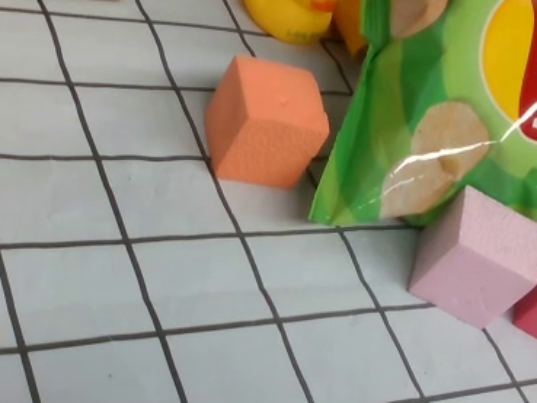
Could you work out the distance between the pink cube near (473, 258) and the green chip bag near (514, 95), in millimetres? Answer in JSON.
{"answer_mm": 66}
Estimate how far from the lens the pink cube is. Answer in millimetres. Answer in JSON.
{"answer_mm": 345}
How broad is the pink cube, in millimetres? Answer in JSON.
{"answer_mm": 51}
